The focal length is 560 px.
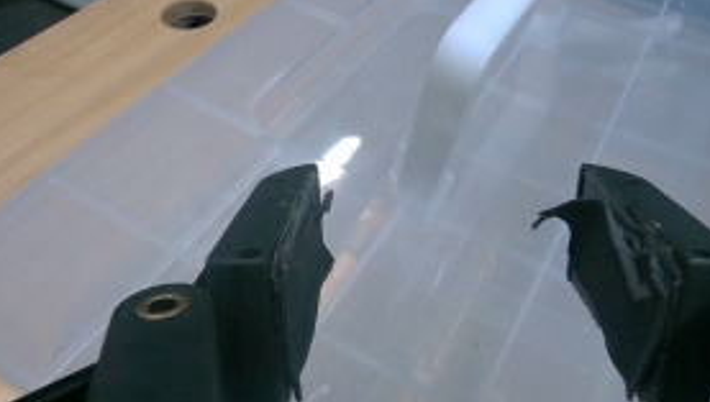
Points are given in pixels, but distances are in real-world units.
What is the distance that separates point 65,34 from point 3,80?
69mm

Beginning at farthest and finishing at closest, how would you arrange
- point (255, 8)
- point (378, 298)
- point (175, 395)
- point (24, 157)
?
point (255, 8) → point (24, 157) → point (378, 298) → point (175, 395)

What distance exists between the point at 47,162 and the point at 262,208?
0.375 meters

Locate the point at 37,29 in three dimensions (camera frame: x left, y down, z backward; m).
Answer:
(0.866, -0.471, -1.626)

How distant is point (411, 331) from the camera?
321mm

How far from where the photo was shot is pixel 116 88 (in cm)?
46.5

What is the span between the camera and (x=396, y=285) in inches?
13.35

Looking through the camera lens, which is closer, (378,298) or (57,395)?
(57,395)

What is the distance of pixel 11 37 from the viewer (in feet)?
5.254

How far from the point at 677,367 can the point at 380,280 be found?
0.878ft

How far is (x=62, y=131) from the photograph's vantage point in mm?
433

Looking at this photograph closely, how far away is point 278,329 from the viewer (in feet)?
0.270

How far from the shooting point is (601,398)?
29.2 centimetres

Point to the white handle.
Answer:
(493,44)

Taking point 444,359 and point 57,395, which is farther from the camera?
point 444,359

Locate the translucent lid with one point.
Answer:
[252,170]

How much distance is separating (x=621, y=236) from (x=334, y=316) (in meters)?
0.254

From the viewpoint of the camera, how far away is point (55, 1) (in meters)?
1.691

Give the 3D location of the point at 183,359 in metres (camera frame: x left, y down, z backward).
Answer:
(0.020, 0.019, -0.066)
